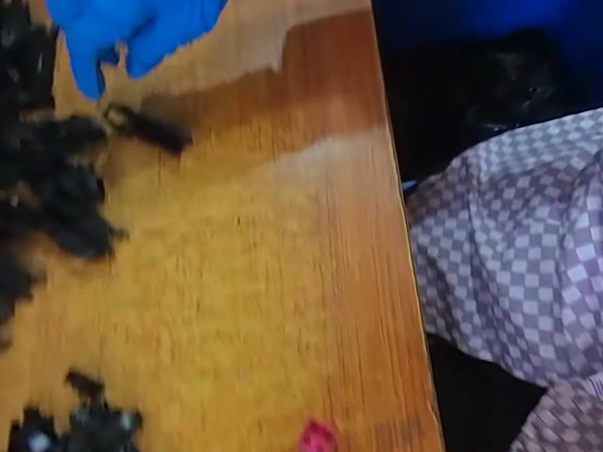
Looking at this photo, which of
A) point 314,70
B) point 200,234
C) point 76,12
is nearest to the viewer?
point 76,12

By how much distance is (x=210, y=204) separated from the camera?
0.329 metres

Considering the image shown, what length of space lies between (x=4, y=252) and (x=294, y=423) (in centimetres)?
24.5

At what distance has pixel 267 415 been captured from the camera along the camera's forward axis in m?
0.272

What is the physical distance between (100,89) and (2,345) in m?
0.195

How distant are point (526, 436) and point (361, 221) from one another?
0.710 ft

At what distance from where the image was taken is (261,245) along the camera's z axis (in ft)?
1.034

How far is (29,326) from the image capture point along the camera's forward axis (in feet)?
1.001

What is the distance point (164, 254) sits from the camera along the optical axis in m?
0.318

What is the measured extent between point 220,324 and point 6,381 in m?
0.151

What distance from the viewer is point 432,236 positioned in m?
0.392

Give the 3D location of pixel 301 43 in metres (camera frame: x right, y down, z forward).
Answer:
(0.000, -0.156, 0.364)

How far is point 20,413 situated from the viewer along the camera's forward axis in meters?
0.280

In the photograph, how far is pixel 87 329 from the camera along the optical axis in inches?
11.83

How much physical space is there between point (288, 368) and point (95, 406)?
0.132 m

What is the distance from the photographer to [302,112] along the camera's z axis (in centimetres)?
34.9

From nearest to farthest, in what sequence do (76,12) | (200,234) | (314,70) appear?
1. (76,12)
2. (200,234)
3. (314,70)

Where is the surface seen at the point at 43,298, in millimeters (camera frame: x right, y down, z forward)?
(-190, 54, 311)

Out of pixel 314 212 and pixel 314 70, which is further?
pixel 314 70

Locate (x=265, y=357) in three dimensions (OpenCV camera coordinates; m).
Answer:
(-0.025, 0.092, 0.286)

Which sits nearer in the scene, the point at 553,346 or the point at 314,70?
the point at 553,346

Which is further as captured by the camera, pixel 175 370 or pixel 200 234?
pixel 200 234

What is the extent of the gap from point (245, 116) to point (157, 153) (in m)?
0.077
